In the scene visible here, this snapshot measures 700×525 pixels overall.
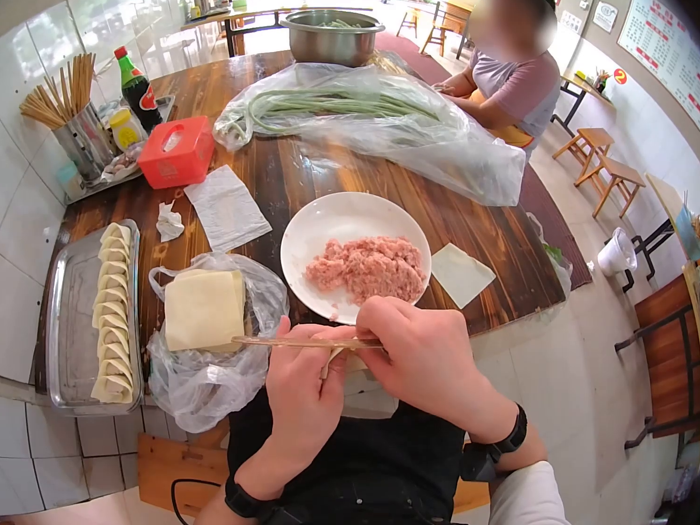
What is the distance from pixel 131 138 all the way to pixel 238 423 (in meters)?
0.67

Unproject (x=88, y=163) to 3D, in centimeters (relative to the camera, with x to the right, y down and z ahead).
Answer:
(-55.5, -22.8, 40.1)

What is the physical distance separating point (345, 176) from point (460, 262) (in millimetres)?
237

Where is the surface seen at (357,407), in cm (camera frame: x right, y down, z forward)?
(2.0, 28.9, 52.8)

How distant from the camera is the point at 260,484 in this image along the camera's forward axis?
0.701ft

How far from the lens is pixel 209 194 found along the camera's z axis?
1.414ft

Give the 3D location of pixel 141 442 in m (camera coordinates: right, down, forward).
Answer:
(-0.526, 0.466, 0.487)

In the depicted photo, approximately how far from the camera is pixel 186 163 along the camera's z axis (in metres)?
0.40

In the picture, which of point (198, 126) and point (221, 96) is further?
point (221, 96)

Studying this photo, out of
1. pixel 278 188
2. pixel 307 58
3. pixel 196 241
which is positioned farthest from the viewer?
pixel 307 58

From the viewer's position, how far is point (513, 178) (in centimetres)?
46.8

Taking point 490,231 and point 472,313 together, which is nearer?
point 472,313

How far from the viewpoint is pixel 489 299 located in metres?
0.40

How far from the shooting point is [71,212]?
0.41 metres

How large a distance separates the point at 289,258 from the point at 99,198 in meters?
0.46

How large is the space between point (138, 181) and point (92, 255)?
0.599ft

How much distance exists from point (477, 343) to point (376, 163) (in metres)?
1.06

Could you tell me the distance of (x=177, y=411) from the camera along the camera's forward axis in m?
0.22

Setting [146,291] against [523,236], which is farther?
[523,236]

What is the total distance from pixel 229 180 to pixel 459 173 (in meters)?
0.42

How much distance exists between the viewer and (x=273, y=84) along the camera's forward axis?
1.786 ft

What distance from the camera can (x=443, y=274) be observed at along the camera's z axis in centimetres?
40.7

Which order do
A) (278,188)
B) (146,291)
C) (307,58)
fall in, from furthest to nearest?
(307,58), (278,188), (146,291)
